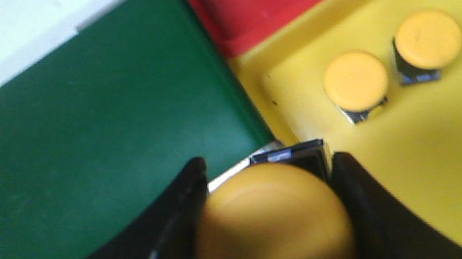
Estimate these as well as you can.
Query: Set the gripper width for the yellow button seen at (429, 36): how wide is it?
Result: Around 0.036 m across.
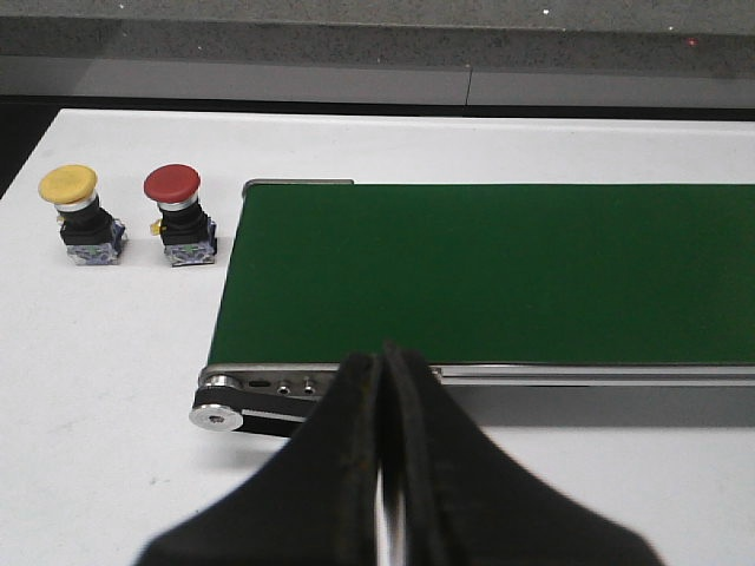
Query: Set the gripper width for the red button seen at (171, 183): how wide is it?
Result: Around 0.037 m across.
